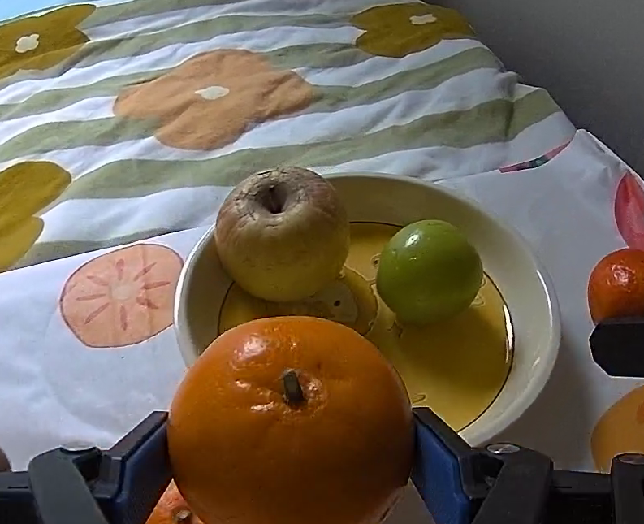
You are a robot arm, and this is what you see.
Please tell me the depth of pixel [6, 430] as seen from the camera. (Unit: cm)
Estimated at 28.1 cm.
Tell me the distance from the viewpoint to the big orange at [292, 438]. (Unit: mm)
The depth is 116 mm.
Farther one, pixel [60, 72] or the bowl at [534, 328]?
Pixel [60, 72] is farther.
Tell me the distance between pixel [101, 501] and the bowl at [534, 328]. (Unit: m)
Around 0.258 m, point to point.
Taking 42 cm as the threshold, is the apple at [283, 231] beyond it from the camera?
No
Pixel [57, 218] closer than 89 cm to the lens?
Yes
